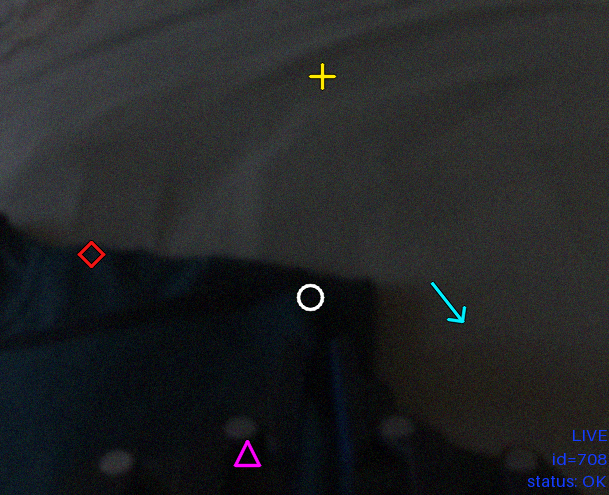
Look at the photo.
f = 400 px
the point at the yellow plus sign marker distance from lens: 10.0 in.
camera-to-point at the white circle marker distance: 6.3 in.
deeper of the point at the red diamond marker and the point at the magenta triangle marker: The point at the red diamond marker.
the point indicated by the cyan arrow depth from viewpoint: 5.8 in.
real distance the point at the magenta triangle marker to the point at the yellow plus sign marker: 9.5 in.
